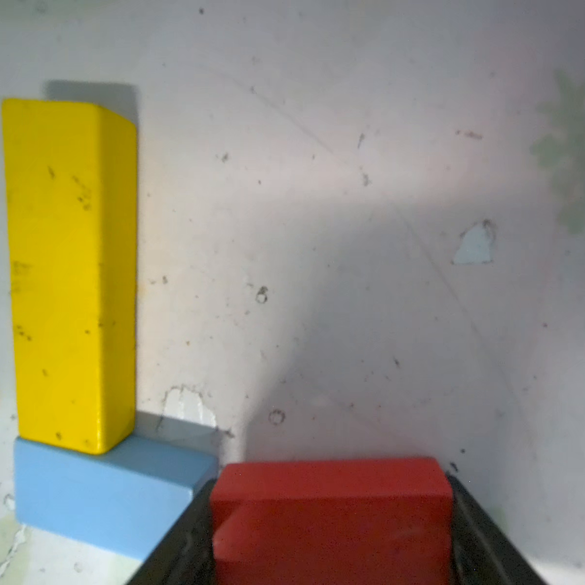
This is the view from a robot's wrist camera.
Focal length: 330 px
What's the depth to the light blue block at pixel (111,500)? Answer: 3.8in
How far in front of the tool tip does the deeper yellow block at pixel (69,145) sit along the gripper's pointing direction, ignoring sideways offset? Answer: 1.1in
teleop check: sideways distance from claw to the red block at pixel (342,522)? Answer: Right 0.2in
left or right to line up w/ the light blue block at pixel (111,500)? Answer: Left
